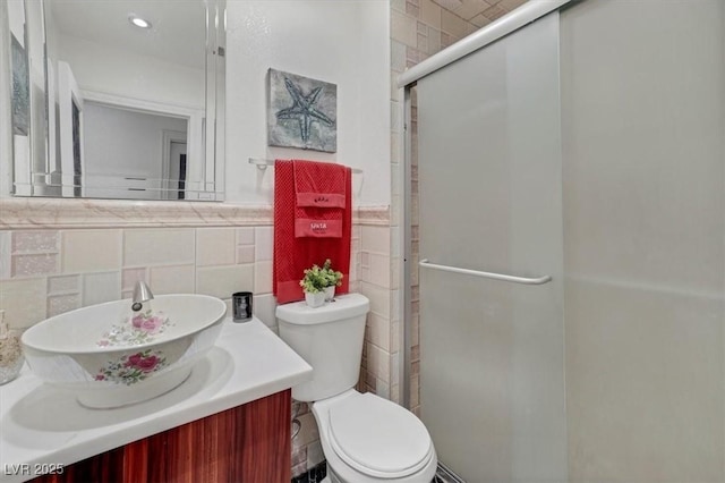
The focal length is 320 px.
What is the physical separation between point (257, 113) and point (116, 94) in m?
0.49

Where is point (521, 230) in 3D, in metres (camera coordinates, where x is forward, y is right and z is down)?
(1.09, 0.55, -0.04)

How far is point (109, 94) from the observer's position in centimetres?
110

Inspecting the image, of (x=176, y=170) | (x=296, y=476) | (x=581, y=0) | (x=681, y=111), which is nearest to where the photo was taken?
(x=681, y=111)

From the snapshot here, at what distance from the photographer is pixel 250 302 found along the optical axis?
127 cm

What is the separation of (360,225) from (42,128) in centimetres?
123

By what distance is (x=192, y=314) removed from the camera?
3.45ft

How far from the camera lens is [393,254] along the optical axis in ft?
4.95

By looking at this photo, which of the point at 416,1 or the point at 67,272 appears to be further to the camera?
the point at 416,1

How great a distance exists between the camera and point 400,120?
153 centimetres

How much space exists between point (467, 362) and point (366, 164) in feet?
3.39

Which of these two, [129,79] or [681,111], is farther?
[129,79]

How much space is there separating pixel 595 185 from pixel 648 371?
0.56 meters

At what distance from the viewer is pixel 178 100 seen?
1.22m

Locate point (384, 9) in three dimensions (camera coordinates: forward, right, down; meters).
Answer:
(1.50, 0.10, -1.10)

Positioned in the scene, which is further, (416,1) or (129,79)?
(416,1)

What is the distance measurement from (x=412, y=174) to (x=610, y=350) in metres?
1.02

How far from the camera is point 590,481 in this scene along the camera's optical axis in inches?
41.1

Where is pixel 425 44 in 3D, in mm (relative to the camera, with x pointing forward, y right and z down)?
(1621, 322, -1008)

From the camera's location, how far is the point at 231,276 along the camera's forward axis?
1.31 m

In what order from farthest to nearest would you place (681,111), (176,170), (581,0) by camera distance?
(176,170), (581,0), (681,111)

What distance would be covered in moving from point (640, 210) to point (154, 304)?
1488 mm

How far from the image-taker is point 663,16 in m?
0.84
